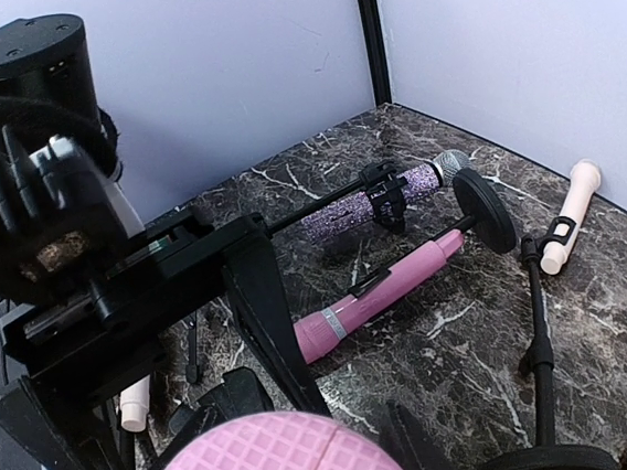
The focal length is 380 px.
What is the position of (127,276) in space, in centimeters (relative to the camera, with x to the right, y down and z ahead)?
(-6.7, 1.5, 12.5)

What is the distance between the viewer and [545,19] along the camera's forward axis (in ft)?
1.367

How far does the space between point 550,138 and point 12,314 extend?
67.7 centimetres

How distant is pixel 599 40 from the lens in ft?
1.186

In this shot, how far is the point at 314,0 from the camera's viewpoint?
25.77 inches

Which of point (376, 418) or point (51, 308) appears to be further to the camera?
point (376, 418)

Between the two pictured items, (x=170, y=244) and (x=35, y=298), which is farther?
(x=170, y=244)

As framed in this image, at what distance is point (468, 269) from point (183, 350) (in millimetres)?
356

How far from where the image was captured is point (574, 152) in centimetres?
49.3

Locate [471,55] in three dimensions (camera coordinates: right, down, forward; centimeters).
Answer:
(28.2, -31.4, 57.7)

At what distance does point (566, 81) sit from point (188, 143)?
2.161 feet

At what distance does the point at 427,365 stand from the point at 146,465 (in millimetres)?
307

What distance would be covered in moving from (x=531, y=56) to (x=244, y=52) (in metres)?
0.500

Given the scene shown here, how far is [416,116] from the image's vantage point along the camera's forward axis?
0.730 m

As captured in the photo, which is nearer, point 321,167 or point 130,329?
point 130,329

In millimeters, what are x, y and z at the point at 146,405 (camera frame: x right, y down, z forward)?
(-167, 172, 328)

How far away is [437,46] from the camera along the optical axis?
0.633 meters

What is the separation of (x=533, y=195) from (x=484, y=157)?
12.4 cm

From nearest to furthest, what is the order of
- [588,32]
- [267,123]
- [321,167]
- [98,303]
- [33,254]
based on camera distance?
[33,254] → [98,303] → [588,32] → [321,167] → [267,123]

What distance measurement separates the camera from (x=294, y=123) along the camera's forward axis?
77.9 centimetres

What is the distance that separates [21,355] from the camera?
11.1 cm

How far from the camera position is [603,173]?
18.16 inches

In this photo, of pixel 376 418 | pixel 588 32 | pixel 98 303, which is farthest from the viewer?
pixel 588 32
